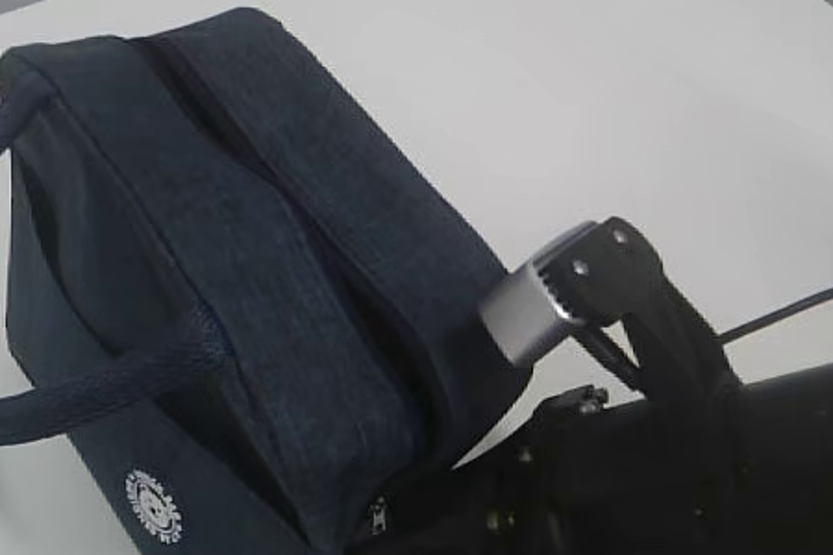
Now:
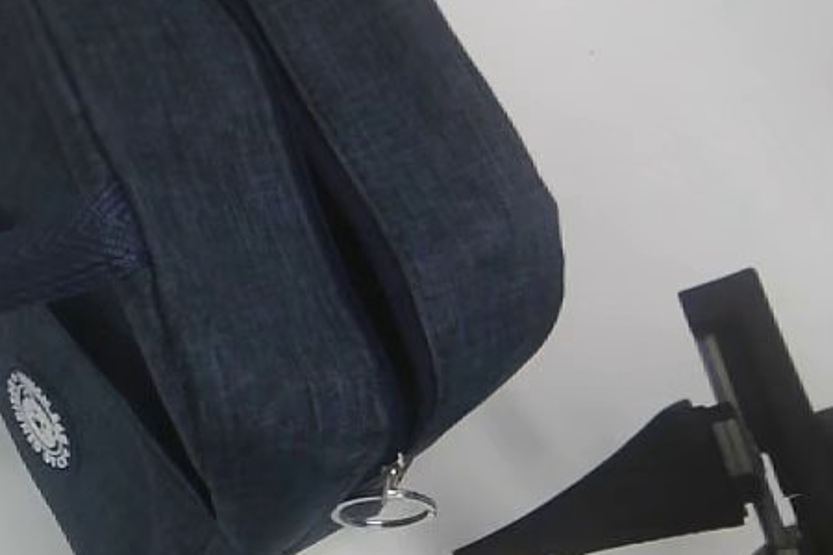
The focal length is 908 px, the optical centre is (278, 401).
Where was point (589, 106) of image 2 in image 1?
hidden
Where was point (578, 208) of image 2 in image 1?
hidden
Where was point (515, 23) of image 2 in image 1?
[521, 186]
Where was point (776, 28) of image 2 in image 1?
[755, 174]
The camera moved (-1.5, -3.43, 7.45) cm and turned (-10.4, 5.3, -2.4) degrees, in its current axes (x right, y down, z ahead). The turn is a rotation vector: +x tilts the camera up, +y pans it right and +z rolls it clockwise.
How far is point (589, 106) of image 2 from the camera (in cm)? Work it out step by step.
Same point in image 1: hidden, so can't triangulate
Depth by eye ~ 45.9 cm
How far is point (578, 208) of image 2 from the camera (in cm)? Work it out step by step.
Same point in image 1: hidden, so can't triangulate
Depth by eye ~ 43.7 cm
